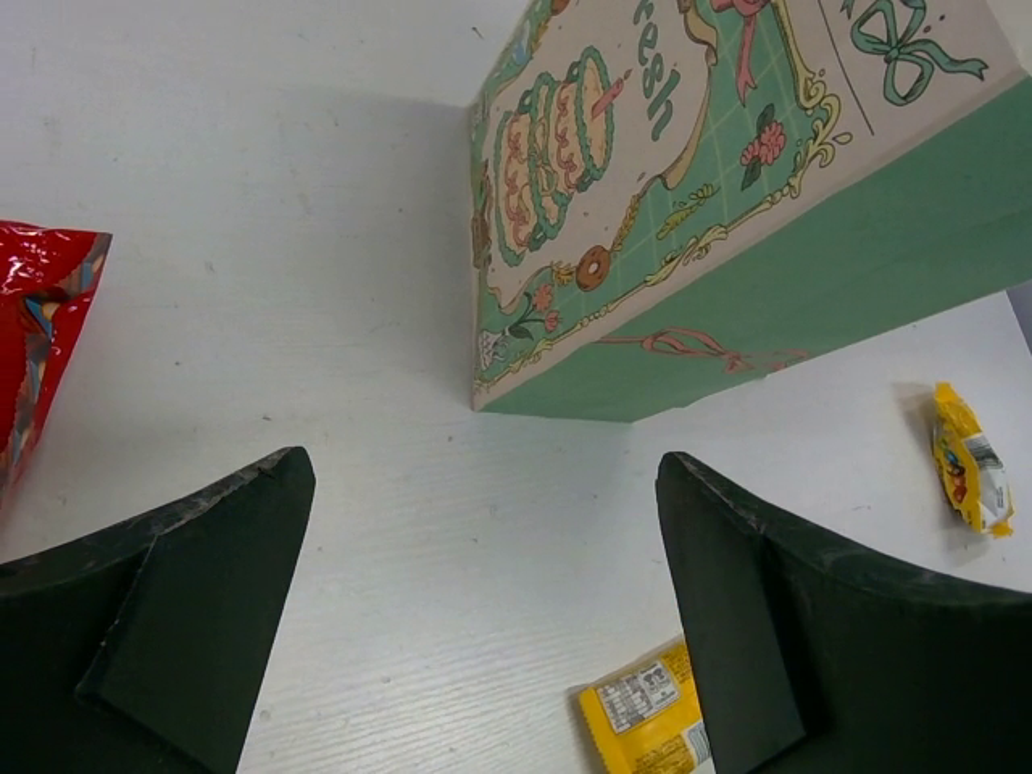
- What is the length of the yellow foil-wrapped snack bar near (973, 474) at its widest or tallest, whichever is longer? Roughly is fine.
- approx. 0.12 m
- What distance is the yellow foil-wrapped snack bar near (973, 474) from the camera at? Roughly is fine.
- approx. 0.50 m
